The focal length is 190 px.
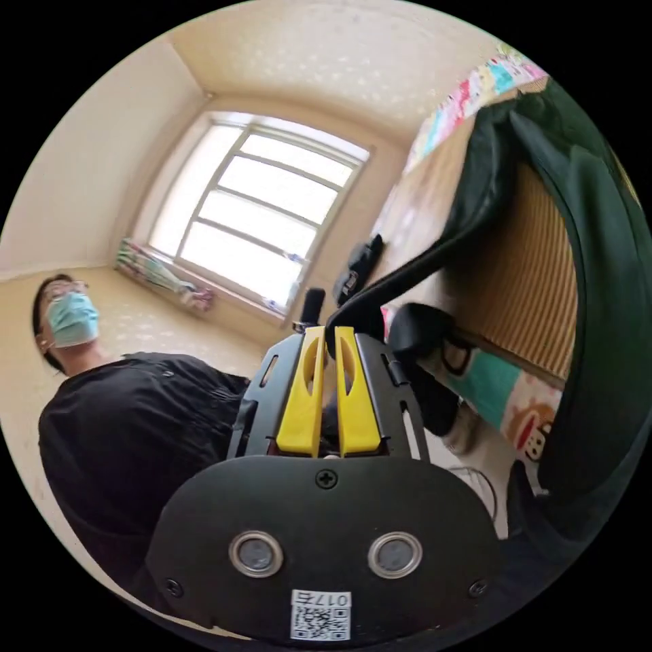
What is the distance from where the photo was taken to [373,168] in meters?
1.317

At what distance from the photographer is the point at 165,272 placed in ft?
4.580

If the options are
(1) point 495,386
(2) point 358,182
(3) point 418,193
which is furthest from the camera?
(2) point 358,182

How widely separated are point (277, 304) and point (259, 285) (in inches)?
10.47

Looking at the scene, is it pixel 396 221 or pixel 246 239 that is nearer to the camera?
pixel 396 221

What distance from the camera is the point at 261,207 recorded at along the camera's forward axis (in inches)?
60.93

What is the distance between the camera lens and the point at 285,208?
5.148 ft

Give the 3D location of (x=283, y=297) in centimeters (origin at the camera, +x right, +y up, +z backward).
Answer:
(-41.9, 33.9, -175.3)

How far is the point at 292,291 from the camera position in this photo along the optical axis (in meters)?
1.669

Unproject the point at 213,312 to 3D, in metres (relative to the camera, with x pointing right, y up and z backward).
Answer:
(-1.074, 0.203, -1.601)

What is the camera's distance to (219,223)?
154.4cm

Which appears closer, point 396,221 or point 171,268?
point 396,221

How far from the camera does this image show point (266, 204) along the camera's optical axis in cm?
154.1

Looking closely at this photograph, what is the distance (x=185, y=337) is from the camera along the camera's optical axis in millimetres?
1206

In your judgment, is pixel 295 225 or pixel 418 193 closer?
pixel 418 193

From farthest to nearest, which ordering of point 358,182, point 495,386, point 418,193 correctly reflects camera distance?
1. point 358,182
2. point 418,193
3. point 495,386

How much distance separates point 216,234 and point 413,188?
1787mm

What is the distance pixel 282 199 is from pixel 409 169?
1212mm

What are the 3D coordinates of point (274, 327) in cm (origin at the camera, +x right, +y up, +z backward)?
(-48.7, 6.1, -168.2)

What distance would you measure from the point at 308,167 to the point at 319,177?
0.179 m

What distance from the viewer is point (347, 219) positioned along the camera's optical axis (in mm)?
1466

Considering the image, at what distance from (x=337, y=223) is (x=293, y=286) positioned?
679 millimetres

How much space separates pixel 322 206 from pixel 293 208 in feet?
0.920
